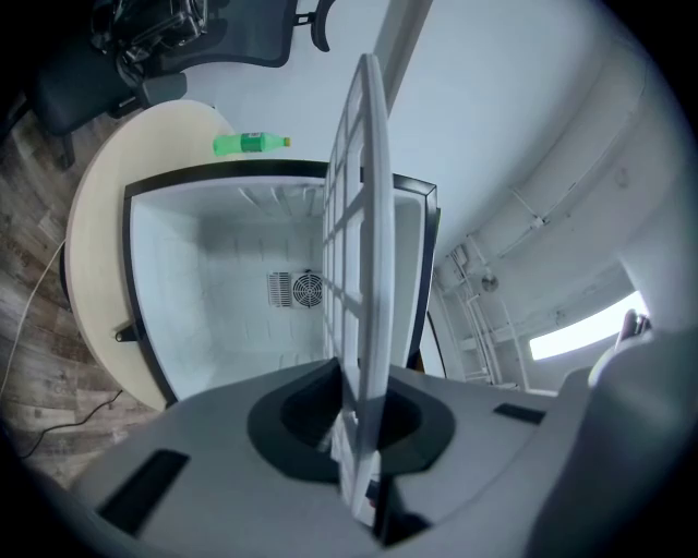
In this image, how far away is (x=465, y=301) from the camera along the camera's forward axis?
1.972 metres

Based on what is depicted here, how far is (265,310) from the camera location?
1.254 feet

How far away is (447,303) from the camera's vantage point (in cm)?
231.7

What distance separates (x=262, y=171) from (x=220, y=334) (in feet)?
1.335

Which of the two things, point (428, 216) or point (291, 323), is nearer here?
point (428, 216)

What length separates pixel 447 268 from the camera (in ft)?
7.390

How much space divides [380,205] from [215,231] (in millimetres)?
406

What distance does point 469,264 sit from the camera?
1874mm

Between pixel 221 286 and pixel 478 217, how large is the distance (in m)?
2.271

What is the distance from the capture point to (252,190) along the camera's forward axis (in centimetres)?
17.1

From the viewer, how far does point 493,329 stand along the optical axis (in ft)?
5.199

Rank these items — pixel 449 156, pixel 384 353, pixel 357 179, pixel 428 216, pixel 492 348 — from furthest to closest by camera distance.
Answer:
1. pixel 492 348
2. pixel 449 156
3. pixel 428 216
4. pixel 357 179
5. pixel 384 353

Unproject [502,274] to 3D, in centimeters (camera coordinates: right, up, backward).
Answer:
(176.3, 4.5, -148.1)

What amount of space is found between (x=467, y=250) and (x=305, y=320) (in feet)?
7.558

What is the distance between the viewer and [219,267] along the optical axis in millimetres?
331

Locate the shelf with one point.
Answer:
[369,251]

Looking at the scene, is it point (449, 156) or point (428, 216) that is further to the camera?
point (449, 156)

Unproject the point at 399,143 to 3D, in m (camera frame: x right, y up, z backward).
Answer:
(0.333, 0.883, -0.870)
